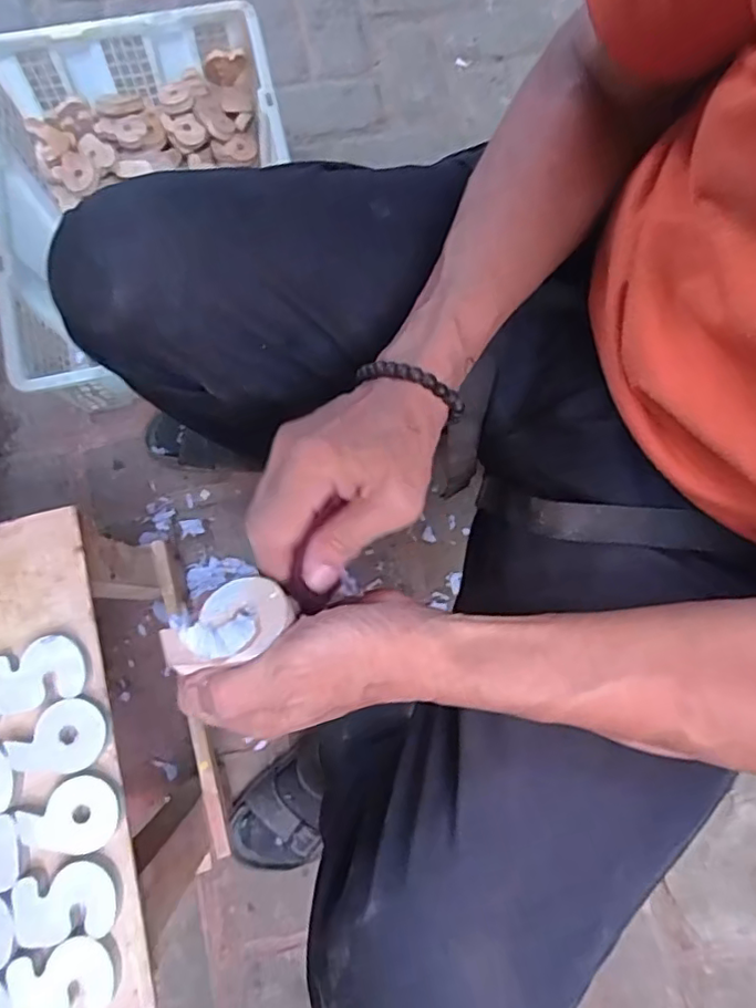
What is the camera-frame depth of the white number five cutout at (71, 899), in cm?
38.9
